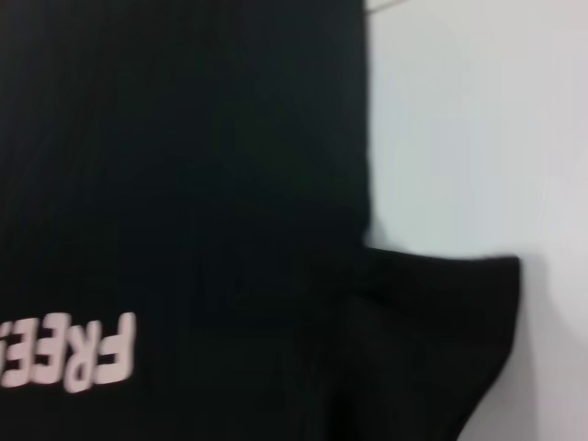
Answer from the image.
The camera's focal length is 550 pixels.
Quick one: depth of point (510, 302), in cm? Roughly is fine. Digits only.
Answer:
26
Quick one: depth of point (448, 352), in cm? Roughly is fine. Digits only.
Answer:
26
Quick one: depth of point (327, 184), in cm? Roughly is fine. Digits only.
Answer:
34
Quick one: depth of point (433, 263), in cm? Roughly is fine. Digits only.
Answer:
29
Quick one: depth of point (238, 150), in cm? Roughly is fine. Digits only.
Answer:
39
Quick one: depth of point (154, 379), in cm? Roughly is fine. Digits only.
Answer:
37
